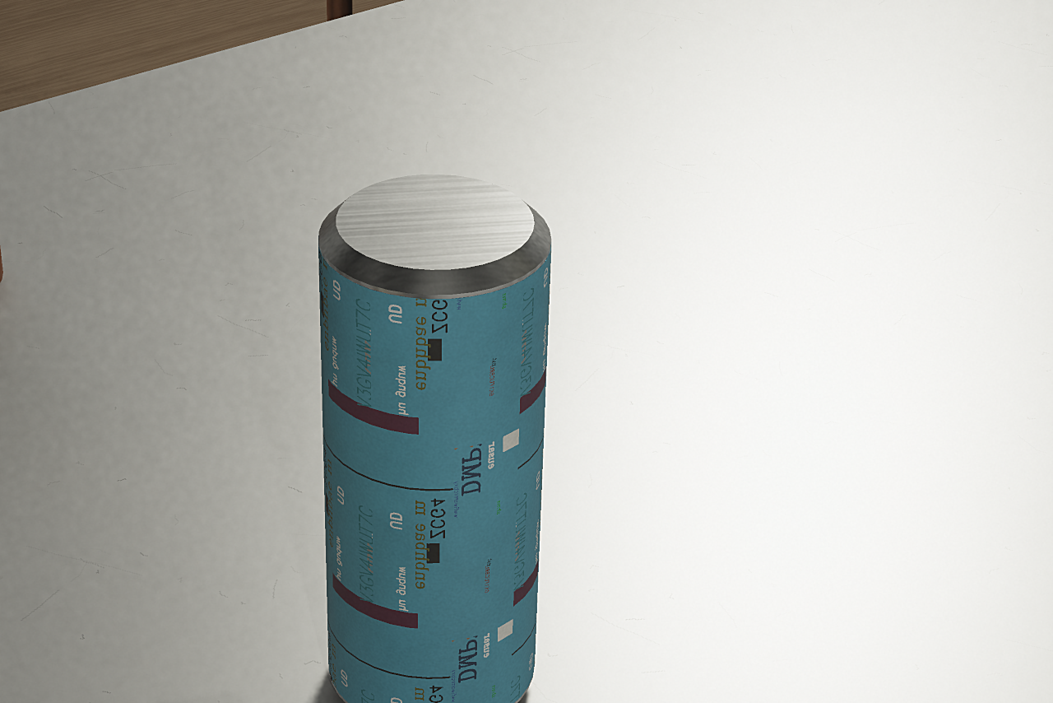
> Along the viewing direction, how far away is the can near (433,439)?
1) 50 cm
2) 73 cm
1)
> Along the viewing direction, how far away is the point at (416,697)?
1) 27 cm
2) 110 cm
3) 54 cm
3)
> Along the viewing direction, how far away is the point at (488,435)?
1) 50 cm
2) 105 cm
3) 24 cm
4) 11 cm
1)
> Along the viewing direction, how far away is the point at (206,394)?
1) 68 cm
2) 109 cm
1)
